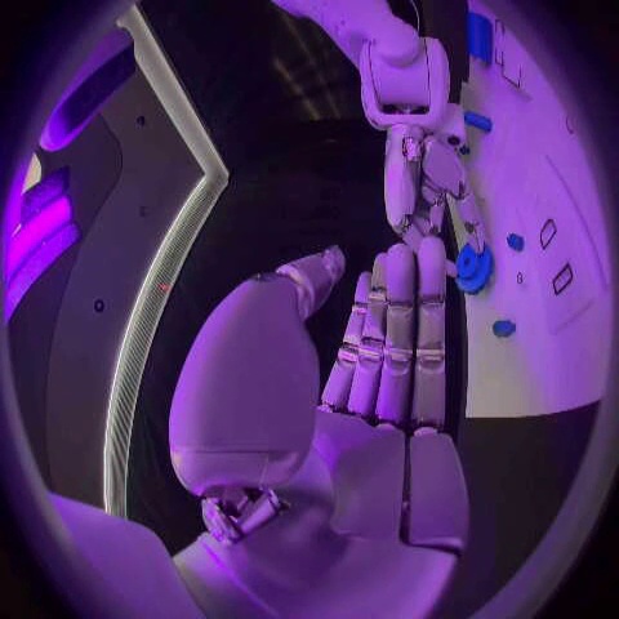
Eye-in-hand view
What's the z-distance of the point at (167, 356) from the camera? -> about 83.7 centimeters
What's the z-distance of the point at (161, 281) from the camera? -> about 93.8 centimeters
